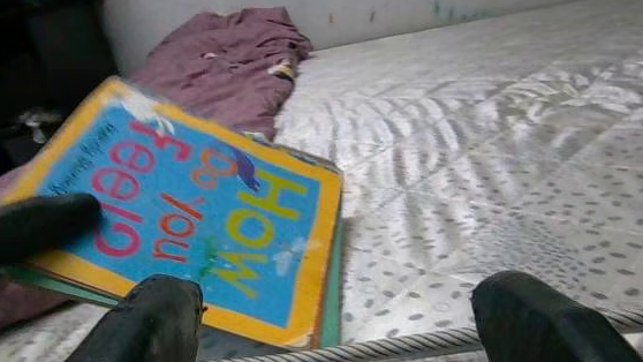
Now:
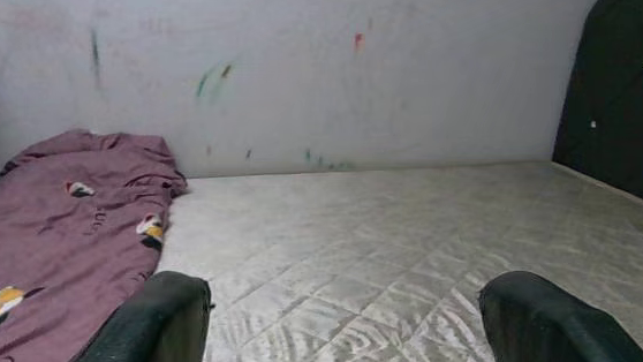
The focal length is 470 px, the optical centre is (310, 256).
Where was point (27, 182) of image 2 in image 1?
[166, 57]
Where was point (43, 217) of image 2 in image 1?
[183, 75]
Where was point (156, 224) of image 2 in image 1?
[286, 65]
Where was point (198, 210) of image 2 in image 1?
[325, 63]
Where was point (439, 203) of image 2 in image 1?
[604, 14]
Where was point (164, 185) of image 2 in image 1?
[290, 45]
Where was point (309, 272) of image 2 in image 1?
[453, 69]
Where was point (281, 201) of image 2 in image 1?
[412, 44]
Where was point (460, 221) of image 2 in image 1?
[636, 17]
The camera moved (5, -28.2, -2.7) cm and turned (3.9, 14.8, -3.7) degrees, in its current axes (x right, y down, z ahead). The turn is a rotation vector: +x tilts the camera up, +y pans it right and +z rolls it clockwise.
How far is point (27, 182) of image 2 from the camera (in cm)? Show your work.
Match in image 1: (166, 57)
Lens distortion: small
With the camera's turn undone = (166, 57) rotated by (-3.9, -14.8, 3.7) degrees = (39, 59)
Shift in y = 59 - 182 = -123 px
Pixels from centre = 59 - 256 = -197 px
Depth = (focal length * move down - pixels from centre * move ahead) / shift = (470 * (-28.2) - (-197) * (-2.7)) / (-123) = (-13254 - 531.9) / (-123) = -13785.9 / (-123) = 112.1 cm
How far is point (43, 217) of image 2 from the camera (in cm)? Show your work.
Match in image 1: (183, 75)
Lens distortion: small
With the camera's turn undone = (183, 75) rotated by (-3.9, -14.8, 3.7) degrees = (58, 81)
Shift in y = 81 - 217 = -136 px
Pixels from centre = 81 - 256 = -175 px
Depth = (focal length * move down - pixels from centre * move ahead) / shift = (470 * (-28.2) - (-175) * (-2.7)) / (-136) = (-13254 - 472.5) / (-136) = -13726.5 / (-136) = 100.9 cm
